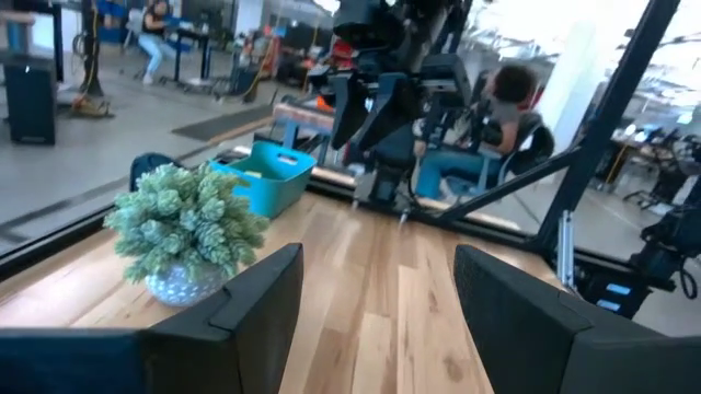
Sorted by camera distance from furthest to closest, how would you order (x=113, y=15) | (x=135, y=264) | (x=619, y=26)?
(x=113, y=15)
(x=619, y=26)
(x=135, y=264)

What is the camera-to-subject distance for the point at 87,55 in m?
4.009

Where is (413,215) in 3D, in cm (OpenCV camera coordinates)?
(13.2, 3.2, 77.7)

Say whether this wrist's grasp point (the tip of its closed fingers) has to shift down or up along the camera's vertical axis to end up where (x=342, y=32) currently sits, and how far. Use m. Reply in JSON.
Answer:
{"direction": "up", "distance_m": 0.185}

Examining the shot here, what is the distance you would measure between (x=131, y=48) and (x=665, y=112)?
691.1 centimetres

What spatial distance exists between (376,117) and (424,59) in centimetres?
6.8

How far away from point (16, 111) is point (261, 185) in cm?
324.7

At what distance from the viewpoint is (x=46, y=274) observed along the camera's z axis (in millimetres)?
377

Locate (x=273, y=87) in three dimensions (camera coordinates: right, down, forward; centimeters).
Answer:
(-117.4, -167.6, 522.8)

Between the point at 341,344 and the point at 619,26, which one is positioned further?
the point at 619,26

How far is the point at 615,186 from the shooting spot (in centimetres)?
450.8

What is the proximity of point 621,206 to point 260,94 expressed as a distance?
17.185ft

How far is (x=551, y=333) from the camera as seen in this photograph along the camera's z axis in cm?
6.3

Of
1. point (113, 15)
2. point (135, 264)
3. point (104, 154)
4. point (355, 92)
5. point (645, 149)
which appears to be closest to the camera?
point (135, 264)

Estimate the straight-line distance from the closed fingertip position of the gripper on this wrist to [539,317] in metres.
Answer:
0.050

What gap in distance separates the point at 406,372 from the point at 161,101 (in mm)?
5463

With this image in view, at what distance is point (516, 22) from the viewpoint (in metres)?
3.841

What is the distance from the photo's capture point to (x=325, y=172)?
91.5cm

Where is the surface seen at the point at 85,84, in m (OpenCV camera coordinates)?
(-3.106, -1.348, 4.084)

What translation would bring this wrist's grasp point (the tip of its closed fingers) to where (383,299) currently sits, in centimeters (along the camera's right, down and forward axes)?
(3.2, 11.6, 37.5)

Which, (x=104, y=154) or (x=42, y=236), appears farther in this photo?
(x=104, y=154)

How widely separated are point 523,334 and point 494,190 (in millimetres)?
718

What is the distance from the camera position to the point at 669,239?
0.725m

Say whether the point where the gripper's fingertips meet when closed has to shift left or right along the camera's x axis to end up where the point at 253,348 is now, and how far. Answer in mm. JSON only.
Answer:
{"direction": "left", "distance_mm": 29}

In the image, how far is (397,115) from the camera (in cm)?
35.8

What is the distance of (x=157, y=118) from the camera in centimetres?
416.1

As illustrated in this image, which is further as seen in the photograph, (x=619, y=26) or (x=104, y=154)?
(x=619, y=26)
